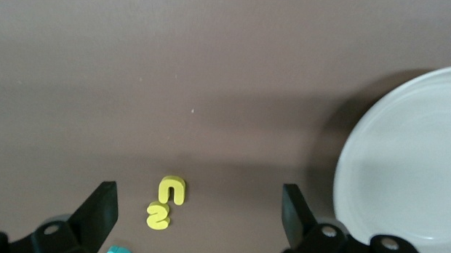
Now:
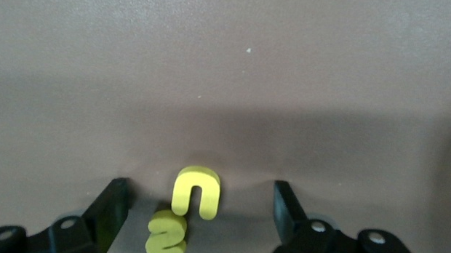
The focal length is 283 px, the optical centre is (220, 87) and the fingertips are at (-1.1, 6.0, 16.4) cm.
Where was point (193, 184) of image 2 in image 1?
[169, 186]
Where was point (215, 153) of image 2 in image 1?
[180, 168]
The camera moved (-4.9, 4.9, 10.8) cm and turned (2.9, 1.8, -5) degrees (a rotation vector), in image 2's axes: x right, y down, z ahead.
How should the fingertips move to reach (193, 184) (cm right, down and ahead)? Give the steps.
Match in image 1: (169, 186)
Lens distortion: small
Corrected for the turn = (169, 186) rotated by (-2.9, -1.8, 5) degrees = (149, 198)
Disparity in x = 149 - 193 = -44 px
Pixels from centre = 149 - 220 = -71 px
Depth = (focal length * move right - pixels from centre * move ahead) / disparity = (283 * (-4.9) - (-71) * 10.8) / (-44) = (-1386.7 - (-766.8)) / (-44) = -619.9 / (-44) = 14.1 cm
Right of the camera = (x - centre x) * depth / focal length = (193 - 220) * 14.1 / 283 = -1.3 cm
Down from the camera = (y - centre y) * depth / focal length = (184 - 87) * 14.1 / 283 = 4.8 cm
From the fingertips = (right, down, depth) - fingertips = (-1.3, 4.8, 14.1) - (-1.1, 6.0, 16.4) = (-0.2, -1.2, -2.3) cm
Between the fingers? maybe
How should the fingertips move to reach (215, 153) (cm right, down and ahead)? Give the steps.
Match in image 1: (180, 168)
Lens distortion: small
Corrected for the turn = (180, 168) rotated by (-2.9, -1.8, 5) degrees = (162, 180)
Disparity in x = 162 - 215 = -53 px
Pixels from centre = 162 - 220 = -58 px
Depth = (focal length * move right - pixels from centre * move ahead) / disparity = (283 * (-4.9) - (-58) * 10.8) / (-53) = (-1386.7 - (-626.4)) / (-53) = -760.3 / (-53) = 14.3 cm
Right of the camera = (x - centre x) * depth / focal length = (215 - 220) * 14.3 / 283 = -0.3 cm
Down from the camera = (y - centre y) * depth / focal length = (153 - 87) * 14.3 / 283 = 3.3 cm
From the fingertips = (right, down, depth) - fingertips = (-0.3, 3.3, 14.3) - (-1.1, 6.0, 16.4) = (0.8, -2.7, -2.1) cm
Between the fingers? no
